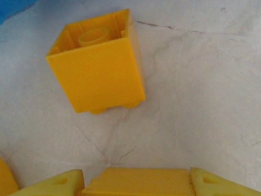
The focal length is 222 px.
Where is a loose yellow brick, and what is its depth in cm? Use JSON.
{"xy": [96, 62], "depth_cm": 8.1}
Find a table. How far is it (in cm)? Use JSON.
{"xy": [226, 77], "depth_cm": 9.9}
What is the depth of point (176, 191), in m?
0.08
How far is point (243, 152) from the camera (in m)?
0.10
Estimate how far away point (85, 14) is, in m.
0.11
